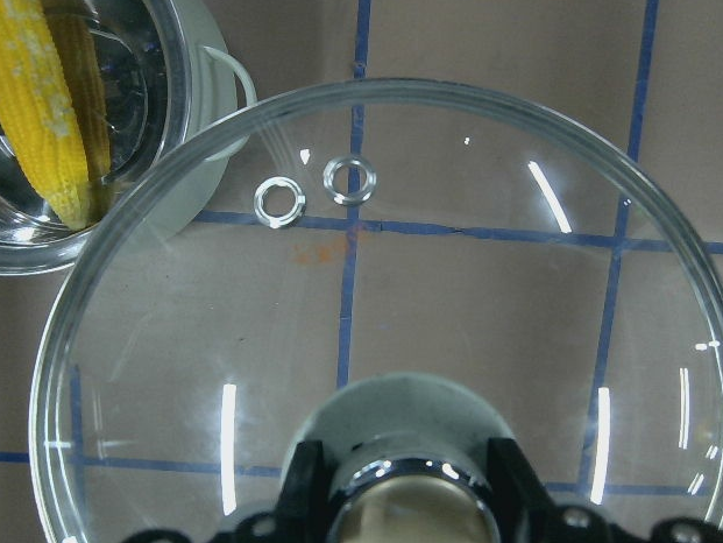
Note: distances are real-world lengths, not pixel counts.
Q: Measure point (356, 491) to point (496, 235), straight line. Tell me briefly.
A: Straight line: 379 mm.
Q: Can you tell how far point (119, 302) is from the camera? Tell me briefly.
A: It's roughly 420 mm from the lens.
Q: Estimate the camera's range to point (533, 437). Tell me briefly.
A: It's roughly 507 mm from the lens.
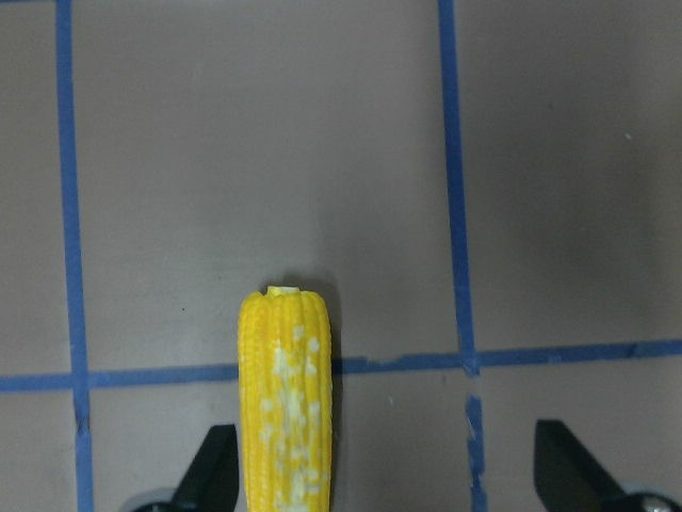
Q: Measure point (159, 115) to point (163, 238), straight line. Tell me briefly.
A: Straight line: 76 mm.
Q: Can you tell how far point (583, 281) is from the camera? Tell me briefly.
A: It's roughly 304 mm from the lens.
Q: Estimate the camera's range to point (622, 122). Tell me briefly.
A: It's roughly 305 mm from the lens.
